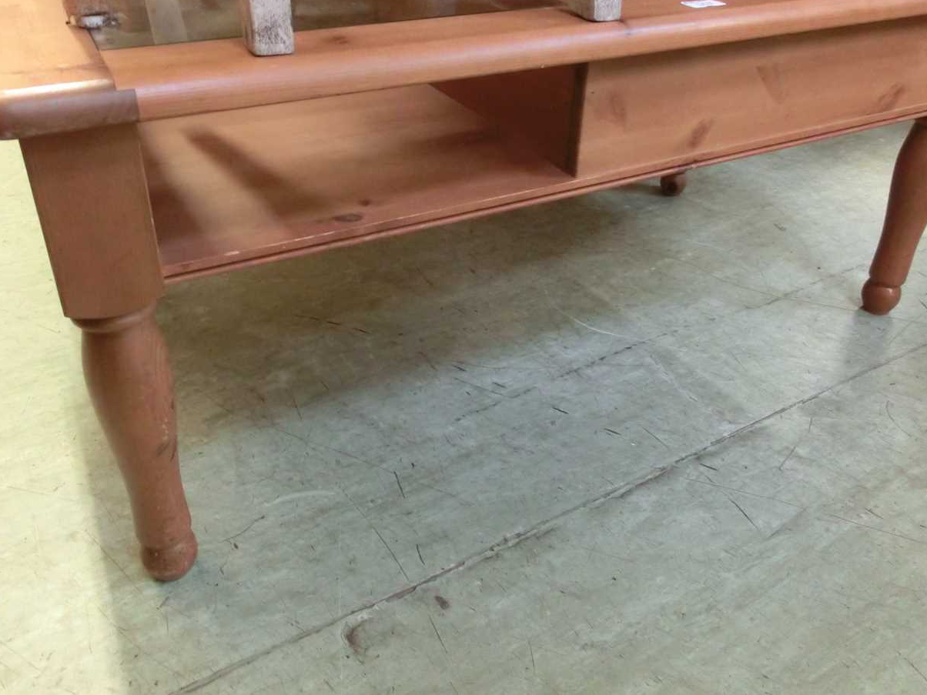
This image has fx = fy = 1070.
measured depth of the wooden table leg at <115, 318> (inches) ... 38.9
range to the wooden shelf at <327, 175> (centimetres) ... 118.9
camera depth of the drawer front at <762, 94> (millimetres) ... 1258
